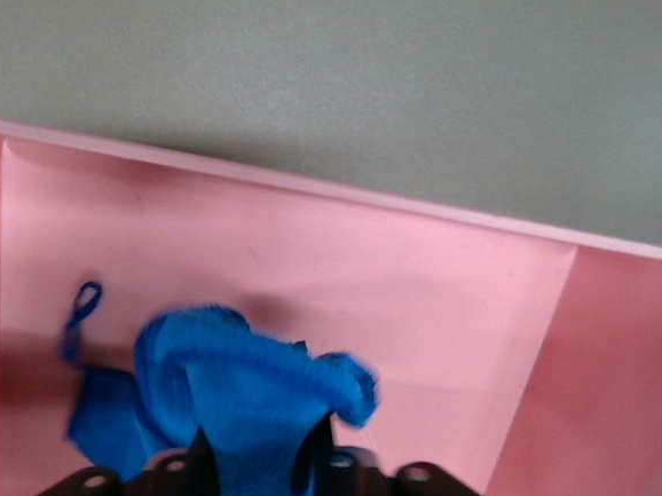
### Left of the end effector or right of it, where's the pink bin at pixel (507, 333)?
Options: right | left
right

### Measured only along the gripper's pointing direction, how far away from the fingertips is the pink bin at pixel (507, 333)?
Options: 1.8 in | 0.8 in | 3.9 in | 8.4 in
3.9 in

